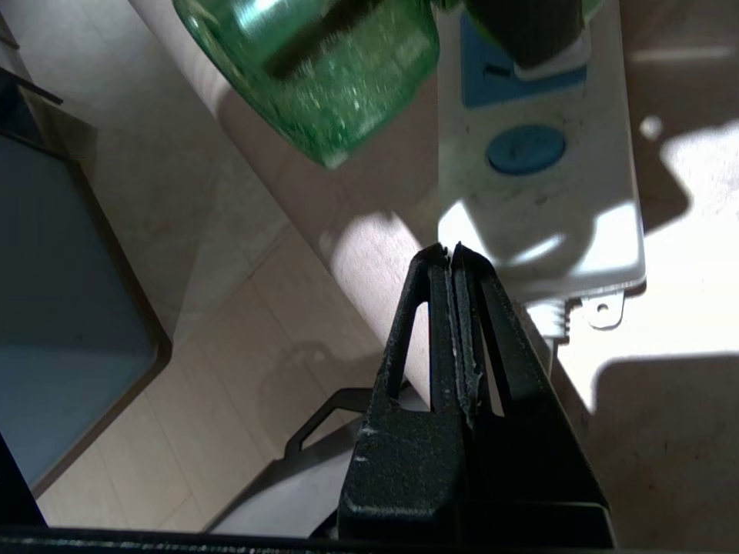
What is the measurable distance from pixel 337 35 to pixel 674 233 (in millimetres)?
105

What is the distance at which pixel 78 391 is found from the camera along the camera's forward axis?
115.4 centimetres

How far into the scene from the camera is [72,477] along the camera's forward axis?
1.37 metres

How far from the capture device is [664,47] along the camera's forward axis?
0.15 m

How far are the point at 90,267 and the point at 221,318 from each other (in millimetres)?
363

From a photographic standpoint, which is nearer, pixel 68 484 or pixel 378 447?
pixel 378 447

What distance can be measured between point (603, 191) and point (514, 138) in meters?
0.03

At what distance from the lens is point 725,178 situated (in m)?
0.13

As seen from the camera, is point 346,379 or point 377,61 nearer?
point 377,61

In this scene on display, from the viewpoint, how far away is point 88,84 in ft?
6.37

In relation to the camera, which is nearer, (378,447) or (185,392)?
(378,447)

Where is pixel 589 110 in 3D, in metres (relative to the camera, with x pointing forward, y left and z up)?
(0.140, -0.064, 0.049)

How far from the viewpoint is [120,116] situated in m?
1.76

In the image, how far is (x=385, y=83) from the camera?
104 millimetres

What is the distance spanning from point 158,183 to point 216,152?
0.779 feet

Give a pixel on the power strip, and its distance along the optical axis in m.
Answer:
(537, 192), 0.141 m

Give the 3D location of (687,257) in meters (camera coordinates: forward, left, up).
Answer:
(0.130, -0.088, 0.005)

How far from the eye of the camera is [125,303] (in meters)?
1.30
